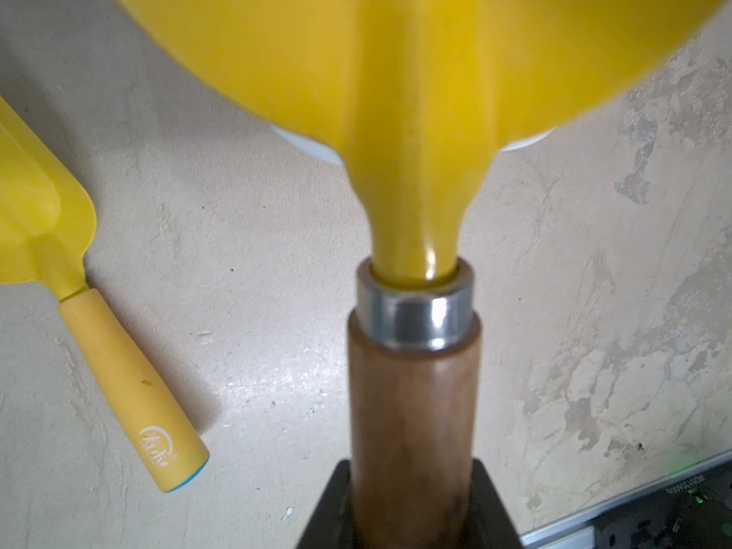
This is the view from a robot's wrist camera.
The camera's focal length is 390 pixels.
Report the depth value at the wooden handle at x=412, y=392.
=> 5.9 cm
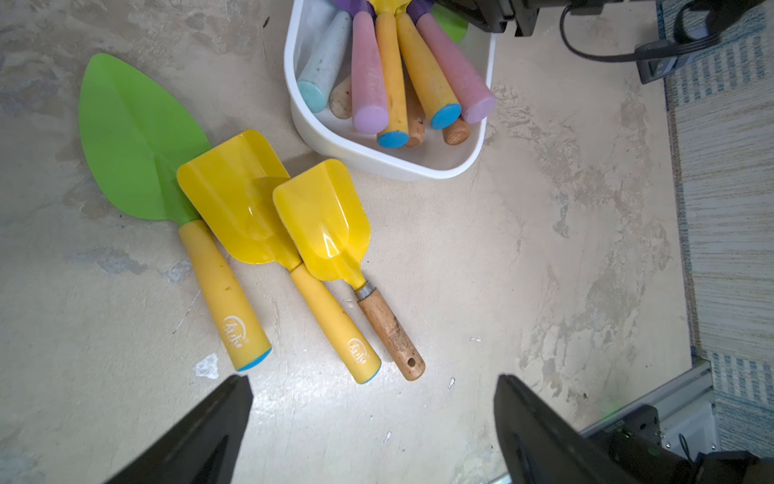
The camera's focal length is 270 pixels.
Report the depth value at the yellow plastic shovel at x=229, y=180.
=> 19.1 cm
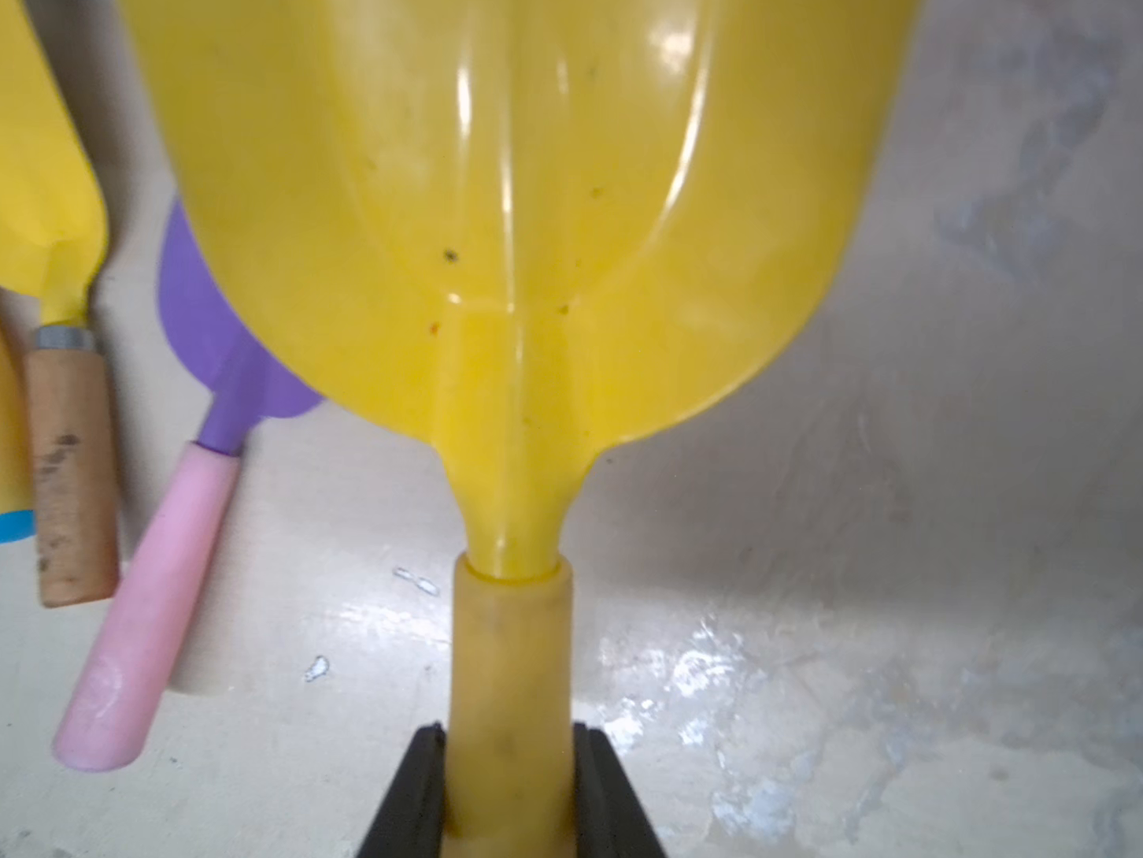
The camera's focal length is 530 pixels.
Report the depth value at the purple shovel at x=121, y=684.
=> 16.9 cm
